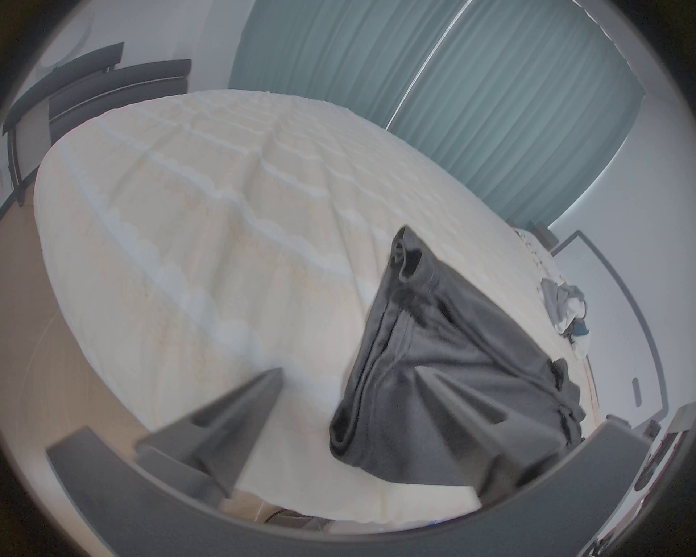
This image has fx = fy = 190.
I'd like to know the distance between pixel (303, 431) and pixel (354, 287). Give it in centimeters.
9.4 centimeters.
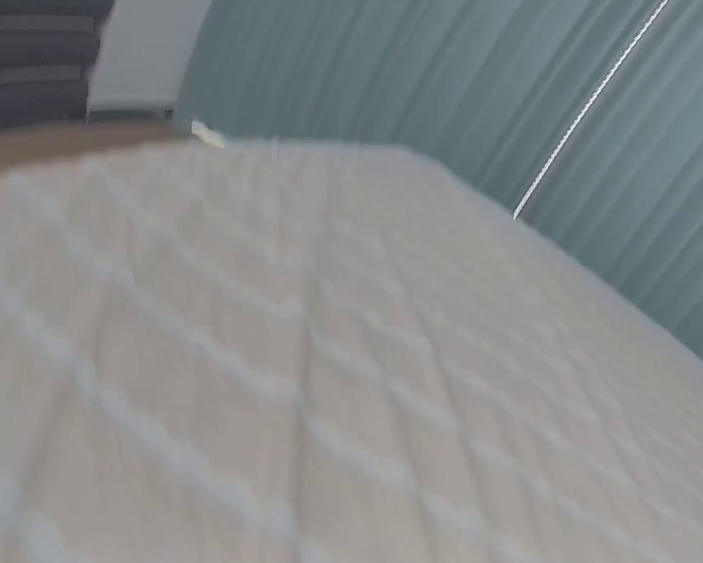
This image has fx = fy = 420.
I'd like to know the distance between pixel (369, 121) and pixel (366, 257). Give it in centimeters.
131.7 centimeters.
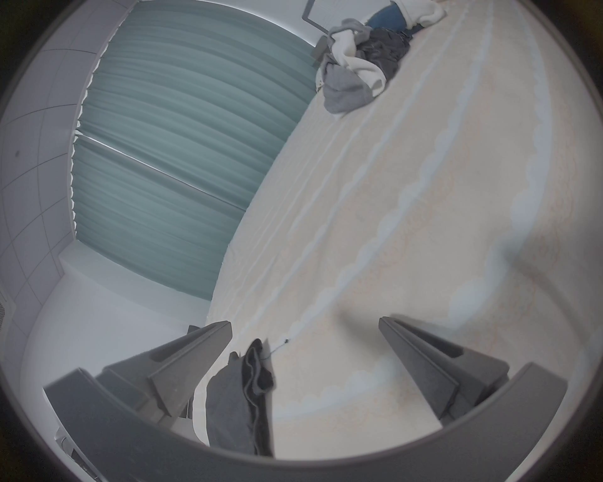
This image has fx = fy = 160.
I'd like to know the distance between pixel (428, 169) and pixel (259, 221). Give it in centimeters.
50.6 centimeters.
